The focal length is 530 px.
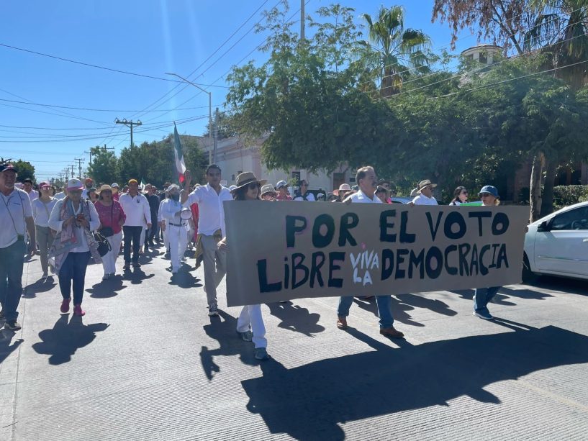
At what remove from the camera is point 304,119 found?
18.8 m

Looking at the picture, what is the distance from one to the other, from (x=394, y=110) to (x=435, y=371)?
14.1 m

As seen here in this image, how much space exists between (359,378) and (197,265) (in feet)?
9.48

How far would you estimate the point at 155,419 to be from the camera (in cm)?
386

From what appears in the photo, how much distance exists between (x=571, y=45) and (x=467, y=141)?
5.47 meters

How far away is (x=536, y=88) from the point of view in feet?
50.7

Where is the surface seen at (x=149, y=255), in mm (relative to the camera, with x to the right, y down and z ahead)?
(-3718, 906, 13655)

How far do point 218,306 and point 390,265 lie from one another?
277 centimetres

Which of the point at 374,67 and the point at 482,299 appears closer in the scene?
the point at 482,299

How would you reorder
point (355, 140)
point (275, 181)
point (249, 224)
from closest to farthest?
point (249, 224), point (355, 140), point (275, 181)

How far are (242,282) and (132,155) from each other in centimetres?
4929

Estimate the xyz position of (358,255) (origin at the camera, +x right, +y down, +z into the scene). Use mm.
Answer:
(684, 377, 5692)

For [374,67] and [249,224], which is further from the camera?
[374,67]

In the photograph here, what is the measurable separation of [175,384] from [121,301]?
377 cm

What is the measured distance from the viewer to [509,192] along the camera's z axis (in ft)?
95.4

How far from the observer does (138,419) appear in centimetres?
388

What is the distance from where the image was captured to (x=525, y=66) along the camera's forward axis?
16.7 meters

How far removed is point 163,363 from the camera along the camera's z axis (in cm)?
509

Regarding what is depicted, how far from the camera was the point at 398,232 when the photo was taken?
596 cm

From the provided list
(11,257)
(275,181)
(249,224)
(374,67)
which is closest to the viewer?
(249,224)

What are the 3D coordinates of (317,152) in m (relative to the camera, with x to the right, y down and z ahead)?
(0.82, -2.44, 18.99)

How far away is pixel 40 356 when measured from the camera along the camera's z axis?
17.5ft

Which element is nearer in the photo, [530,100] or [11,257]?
[11,257]
